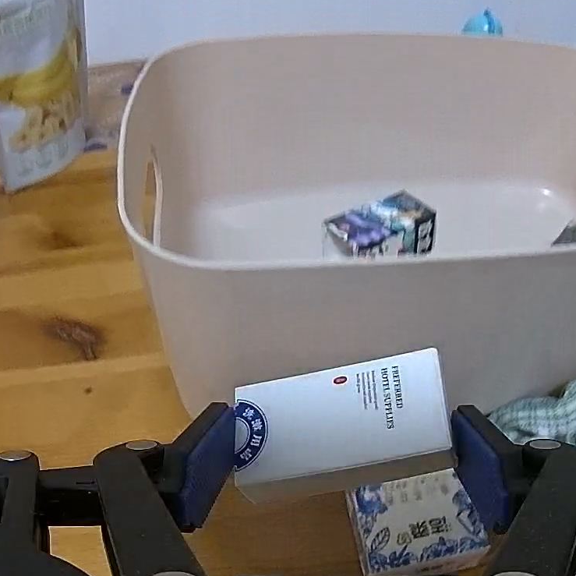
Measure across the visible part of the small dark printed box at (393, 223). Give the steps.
Real span ≈ 5.3 cm
Edge pixels: (323, 227), (435, 222)
Span in the image = √((435 - 323)² + (227 - 222)²) = 112 px
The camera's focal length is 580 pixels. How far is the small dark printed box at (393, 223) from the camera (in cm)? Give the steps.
Depth = focal length · real span / span in the image = 580 · 5.3 / 112 = 27.4 cm
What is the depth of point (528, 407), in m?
0.236
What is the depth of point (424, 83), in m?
0.349
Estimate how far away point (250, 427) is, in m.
0.142
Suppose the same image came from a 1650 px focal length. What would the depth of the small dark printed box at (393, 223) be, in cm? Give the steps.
Depth = focal length · real span / span in the image = 1650 · 5.3 / 112 = 78.1 cm
